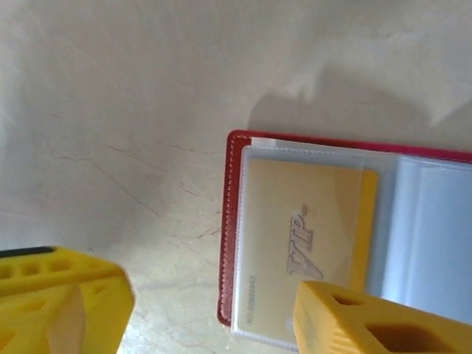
Depth-wise, along the approach, the card near (301, 250) lies in front of the fingers by 7 centimetres.
The left-right offset of the card near (301, 250) with respect to the end effector is 5 centimetres right.
